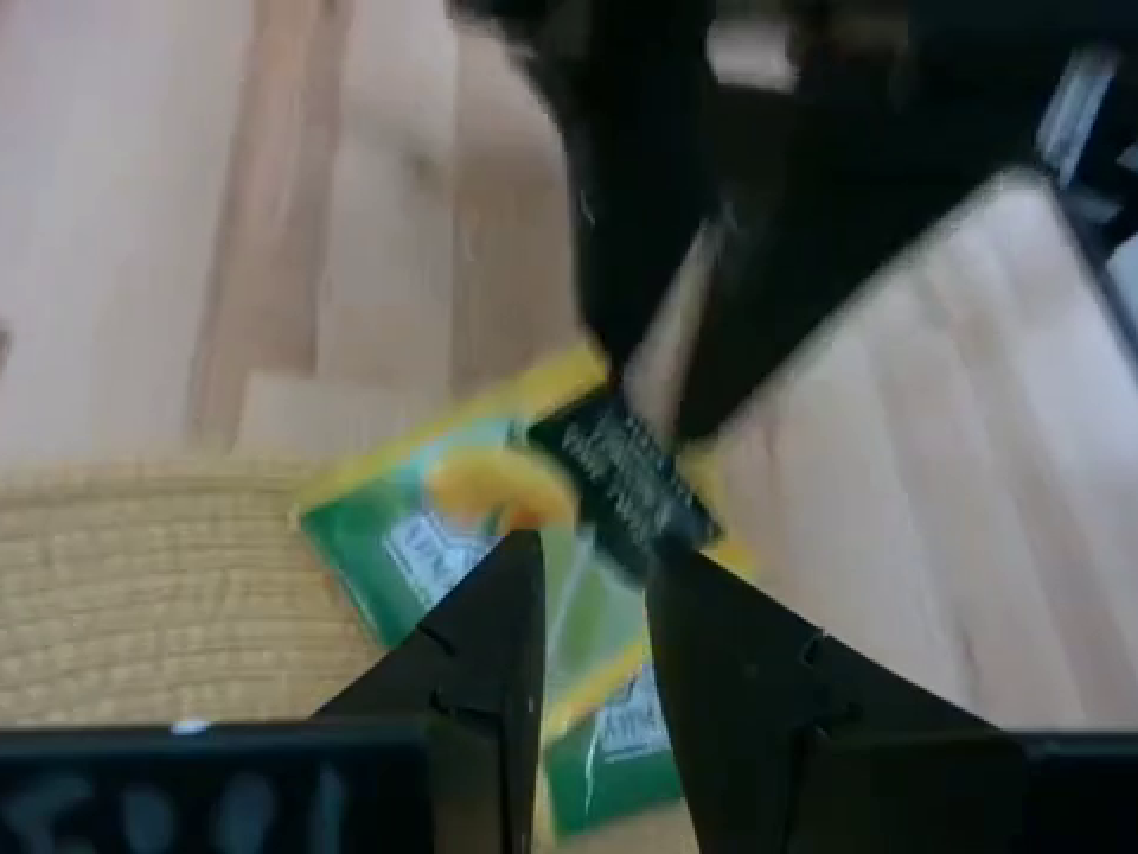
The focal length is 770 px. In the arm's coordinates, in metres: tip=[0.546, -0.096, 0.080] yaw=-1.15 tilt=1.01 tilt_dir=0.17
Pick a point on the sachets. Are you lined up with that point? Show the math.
Sachets: at (458, 513)
Going straight down, the gripper lands at: (489, 679)
Gap right in the picture ≈ -0.013 m
Gap up in the picture ≈ 0.025 m
Picture right, in the arm's axes = (cos(yaw), sin(yaw)) = (cos(-1.15), sin(-1.15)) = (0.408, -0.913)
Picture up, in the arm's axes = (-sin(yaw), cos(yaw)) = (0.913, 0.408)
Move = gap right * picture right + gap up * picture up = -0.013 * (0.408, -0.913) + 0.025 * (0.913, 0.408) = (0.018, 0.022) m
Goal = tip + move = (0.546, -0.096) + (0.018, 0.022) = (0.564, -0.074) m
Distance to move = sqrt(0.018^2 + 0.022^2) = 0.028 m
Lined up (within 0.02 m)? 0.028 >= 0.02, so no
